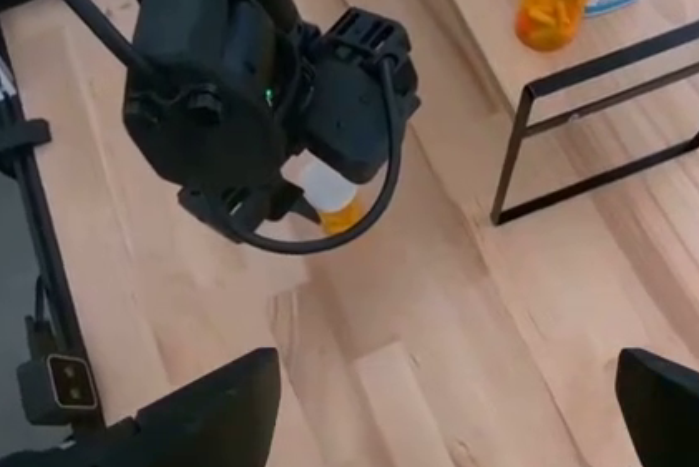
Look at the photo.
Input: I need to line up with the orange medicine bottle at pixel (543, 12). How far sideways? (in metres) No need to be exact.
Output: Right: 0.07 m.
Input: In the gripper's frame of reference, is the orange medicine bottle at pixel (543, 12) up or down from the jaws' axis, and how much? (in metres) No need to be exact.
Output: Up: 0.09 m.
Input: how far forward along the tool axis is the orange medicine bottle at pixel (543, 12) relative to the finger tips
(in metres) No need to be exact.
Output: Approx. 0.26 m.
